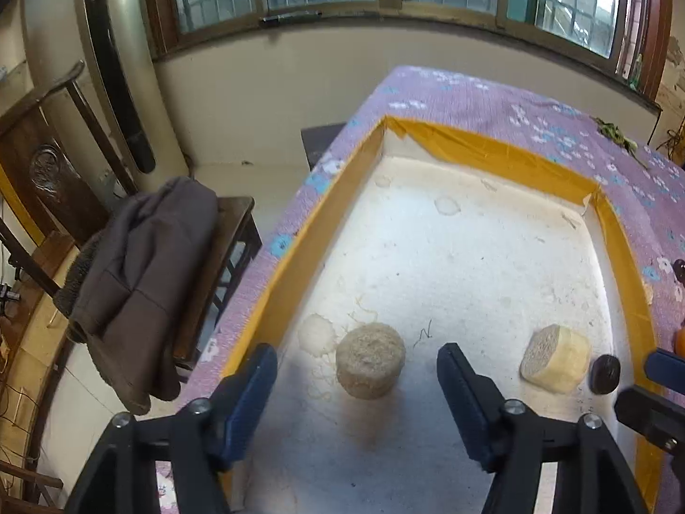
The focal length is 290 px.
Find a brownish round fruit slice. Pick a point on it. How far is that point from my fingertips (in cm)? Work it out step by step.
Where the fingertips would meet: pixel (355, 347), depth ≈ 13.1 cm
Brownish round fruit slice: pixel (370, 366), depth ≈ 11.7 cm
Forward = object depth − fingertip depth = 11.7 − 13.1 = -1.4 cm
Right of the fingertips ≈ 0.7 cm
Down from the fingertips ≈ 0.5 cm
Total distance = √(forward² + right² + down²) = √((-1.4)² + 0.7² + 0.5²) = 1.6 cm
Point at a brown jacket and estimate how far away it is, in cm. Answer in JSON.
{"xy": [142, 290], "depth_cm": 42.3}
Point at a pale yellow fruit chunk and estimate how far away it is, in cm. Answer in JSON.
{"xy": [556, 366], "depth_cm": 11.6}
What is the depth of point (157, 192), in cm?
60.3
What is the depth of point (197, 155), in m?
1.626
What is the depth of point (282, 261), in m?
0.133
